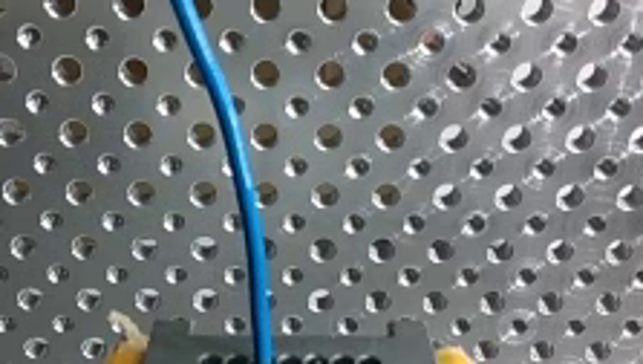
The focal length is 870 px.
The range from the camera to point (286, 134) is 27.6 centimetres.
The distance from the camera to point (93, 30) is 26.0 centimetres.
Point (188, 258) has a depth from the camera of 29.0 centimetres.
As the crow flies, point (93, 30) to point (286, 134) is 6.6 centimetres.
